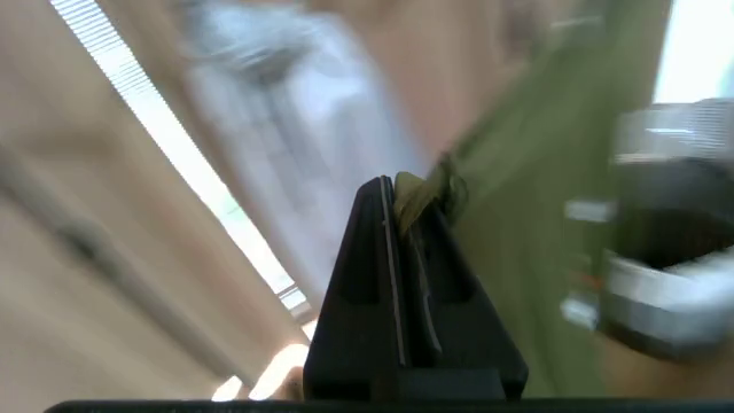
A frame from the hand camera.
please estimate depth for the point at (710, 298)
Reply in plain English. I'd say 612 mm.
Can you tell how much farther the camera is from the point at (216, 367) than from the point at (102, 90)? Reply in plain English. Depth difference is 465 mm.
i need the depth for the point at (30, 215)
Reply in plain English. About 662 mm from the camera.
